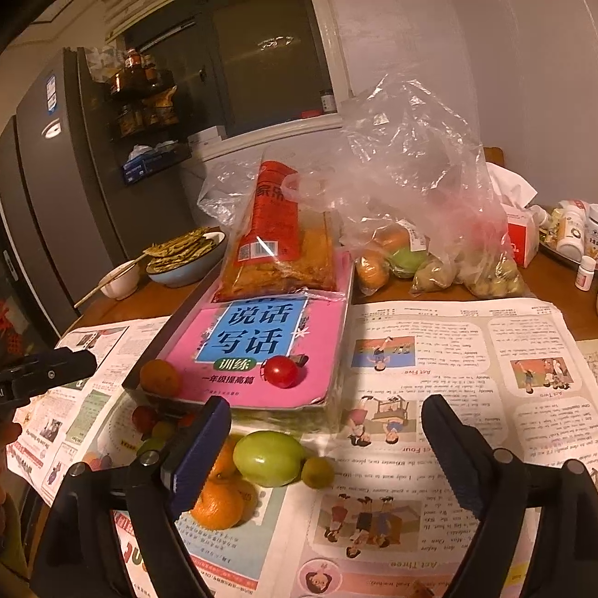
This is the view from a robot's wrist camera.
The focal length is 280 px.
The real width of the red tomato at (x=281, y=370) is roughly 31 millimetres.
From the orange at (x=220, y=505) to the red tomato at (x=281, y=370) it is 121 millimetres.
Of the two, the orange at (x=220, y=505) and the newspaper at (x=506, y=362), the one nearest the camera is the orange.
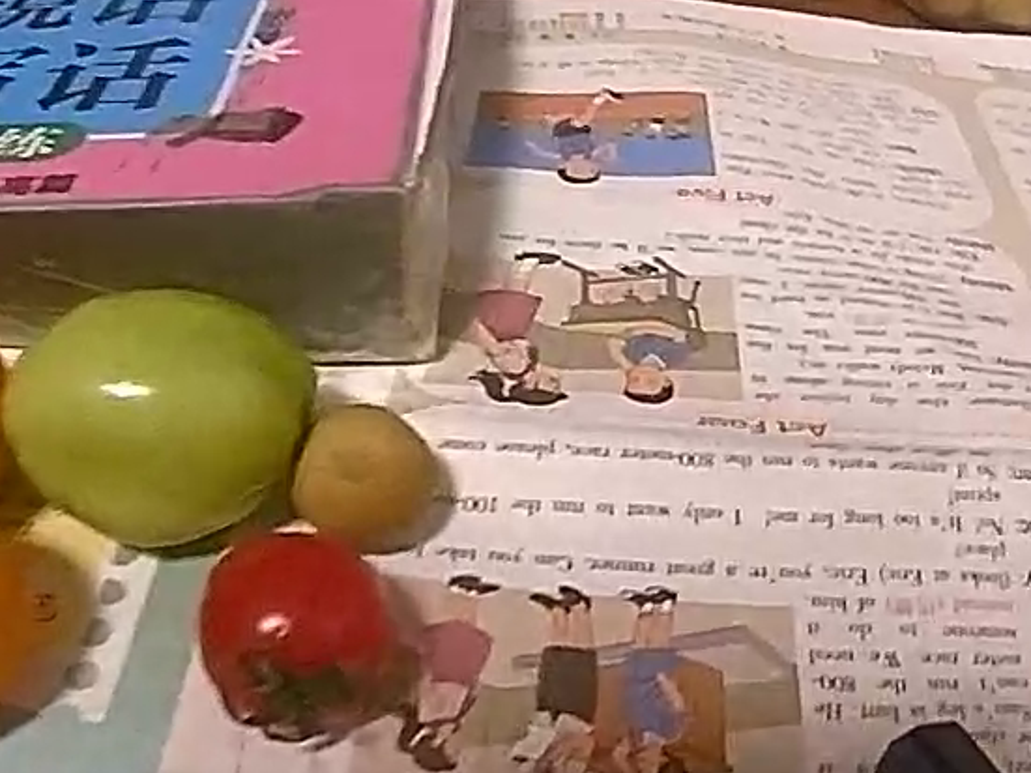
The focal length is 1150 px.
From the fruit tray at (x=12, y=143) to the red tomato at (x=302, y=642) it is 177 millimetres.
Of the two, the fruit tray at (x=12, y=143) and the red tomato at (x=302, y=642), the one nearest the camera is the red tomato.
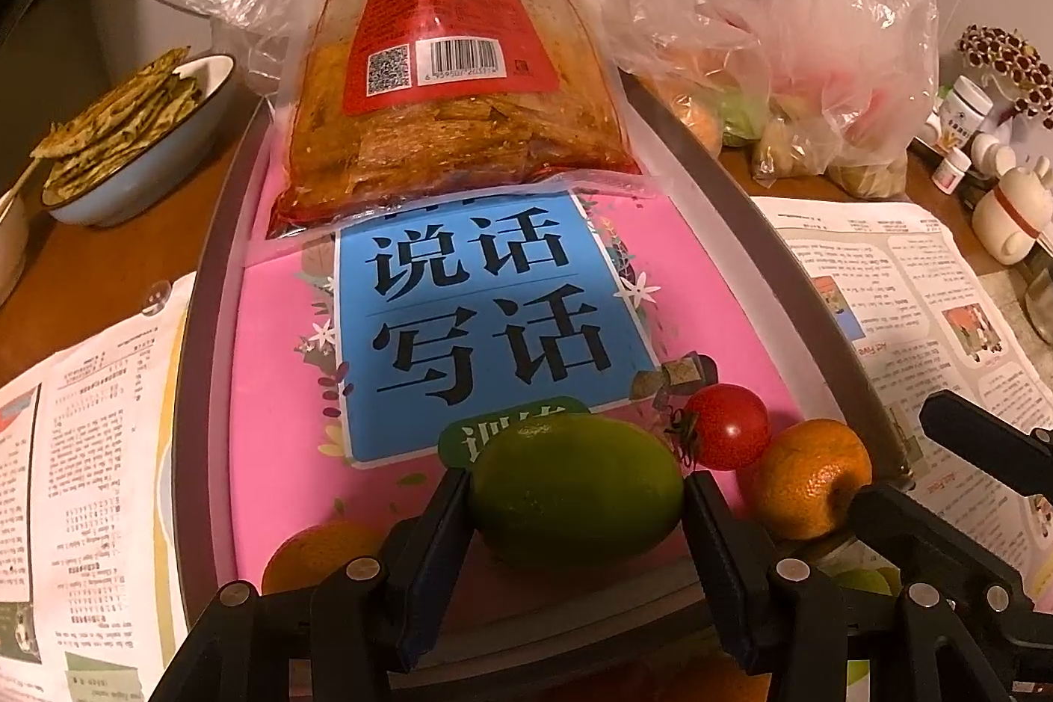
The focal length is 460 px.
From the snack bag at (x=453, y=69) to the large green fruit at (x=565, y=490) it is 168 millimetres.
Of the two, the snack bag at (x=453, y=69) and the large green fruit at (x=565, y=490), the one nearest the camera is the large green fruit.
